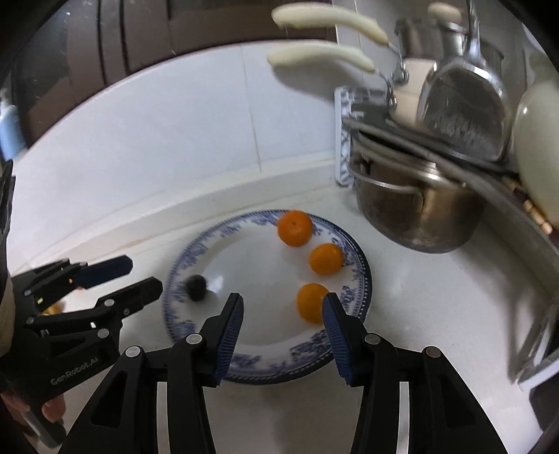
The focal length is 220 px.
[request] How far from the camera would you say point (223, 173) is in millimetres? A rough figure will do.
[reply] 294
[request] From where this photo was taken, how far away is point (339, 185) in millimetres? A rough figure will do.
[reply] 347
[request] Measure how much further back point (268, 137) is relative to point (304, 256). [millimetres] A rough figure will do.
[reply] 47
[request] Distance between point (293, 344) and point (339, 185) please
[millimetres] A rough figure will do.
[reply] 272
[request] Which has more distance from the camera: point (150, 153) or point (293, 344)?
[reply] point (150, 153)
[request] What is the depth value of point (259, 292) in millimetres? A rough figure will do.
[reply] 206
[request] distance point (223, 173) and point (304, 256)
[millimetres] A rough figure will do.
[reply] 168
